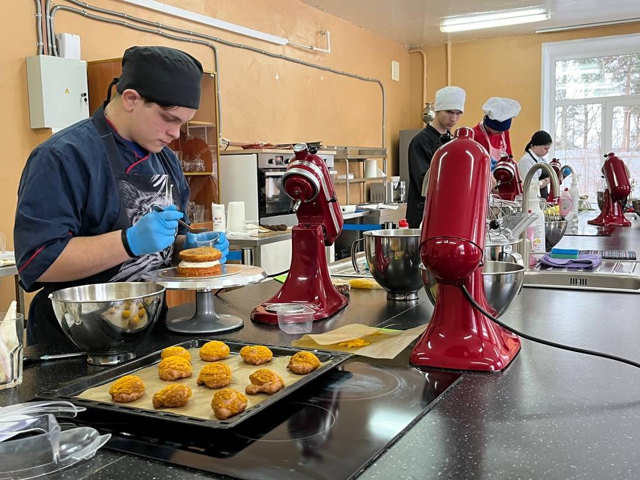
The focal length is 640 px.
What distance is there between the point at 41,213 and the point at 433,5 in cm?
628

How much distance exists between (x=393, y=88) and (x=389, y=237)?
751cm

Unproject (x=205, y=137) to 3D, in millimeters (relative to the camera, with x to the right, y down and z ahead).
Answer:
(-868, -776, 4814)

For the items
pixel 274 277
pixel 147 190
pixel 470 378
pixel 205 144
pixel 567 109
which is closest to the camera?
pixel 470 378

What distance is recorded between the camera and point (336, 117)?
7.42m

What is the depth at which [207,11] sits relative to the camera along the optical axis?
530 centimetres

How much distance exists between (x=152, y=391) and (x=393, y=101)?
8265mm

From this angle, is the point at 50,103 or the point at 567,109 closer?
the point at 50,103

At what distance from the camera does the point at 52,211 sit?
158 cm

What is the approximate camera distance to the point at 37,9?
3.84m

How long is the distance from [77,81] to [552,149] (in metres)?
6.96

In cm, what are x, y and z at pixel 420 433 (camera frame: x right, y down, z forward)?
(14, 27, 90)

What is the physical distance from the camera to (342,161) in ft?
24.3

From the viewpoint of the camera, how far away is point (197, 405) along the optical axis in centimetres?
94

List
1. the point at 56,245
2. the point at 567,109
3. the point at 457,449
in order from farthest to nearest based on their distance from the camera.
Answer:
the point at 567,109 > the point at 56,245 > the point at 457,449

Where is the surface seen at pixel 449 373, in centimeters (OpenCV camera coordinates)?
(23, 24, 117)

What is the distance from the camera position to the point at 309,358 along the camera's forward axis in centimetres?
110

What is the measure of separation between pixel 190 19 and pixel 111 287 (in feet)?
13.8

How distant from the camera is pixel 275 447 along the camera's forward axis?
835mm

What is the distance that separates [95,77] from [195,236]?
264 cm

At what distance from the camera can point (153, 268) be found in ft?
6.15

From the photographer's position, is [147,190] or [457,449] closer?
[457,449]
